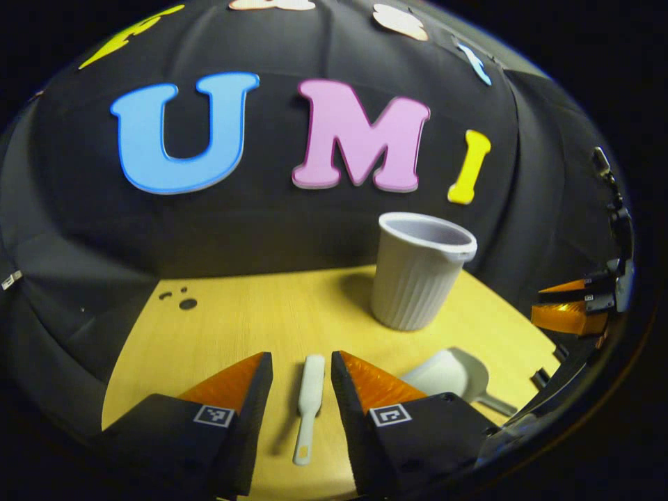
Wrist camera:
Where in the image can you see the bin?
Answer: <418, 271>
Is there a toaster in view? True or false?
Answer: False.
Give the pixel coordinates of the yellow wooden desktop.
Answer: <241, 334>
